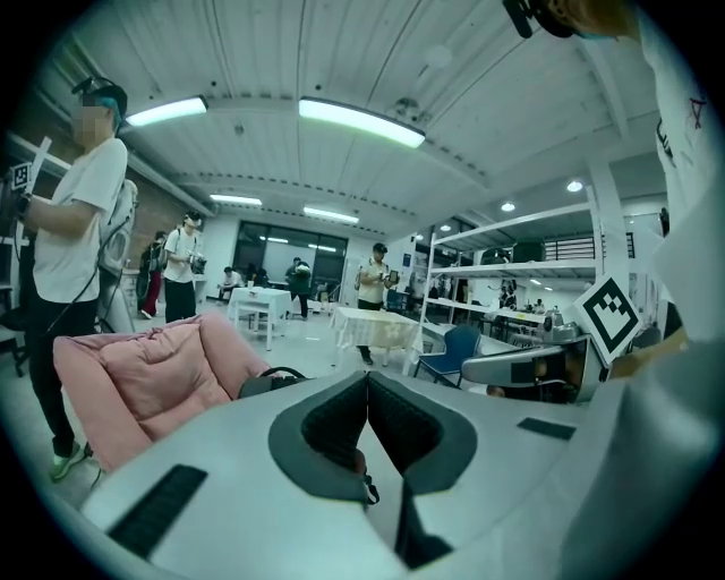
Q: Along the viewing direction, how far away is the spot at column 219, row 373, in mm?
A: ~476 mm
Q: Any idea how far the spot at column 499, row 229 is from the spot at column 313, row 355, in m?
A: ~2.711 m
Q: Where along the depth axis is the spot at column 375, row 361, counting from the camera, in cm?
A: ~232.3 cm
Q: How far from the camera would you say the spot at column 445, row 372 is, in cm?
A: ~134.1 cm
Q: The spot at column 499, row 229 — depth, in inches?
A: ~57.7 in
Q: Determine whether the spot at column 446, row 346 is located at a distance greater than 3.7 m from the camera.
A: no
